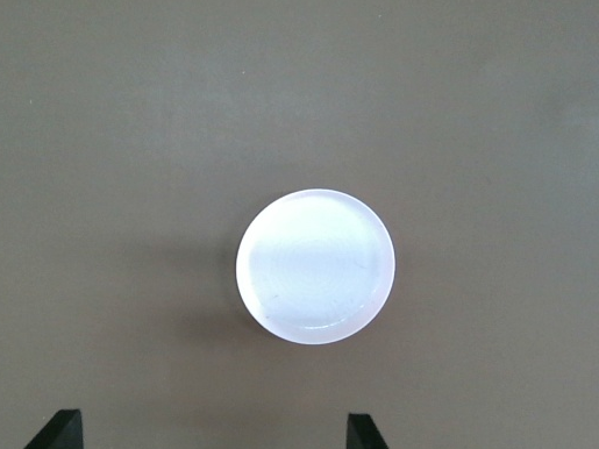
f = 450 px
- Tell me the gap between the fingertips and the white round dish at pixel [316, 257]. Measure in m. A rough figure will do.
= 0.39
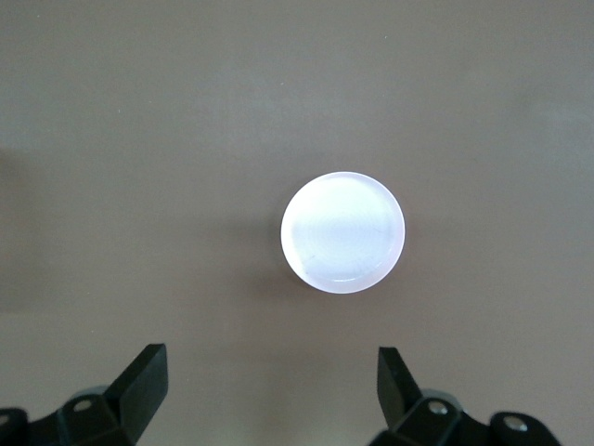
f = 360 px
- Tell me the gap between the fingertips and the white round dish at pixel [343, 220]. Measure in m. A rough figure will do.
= 0.39
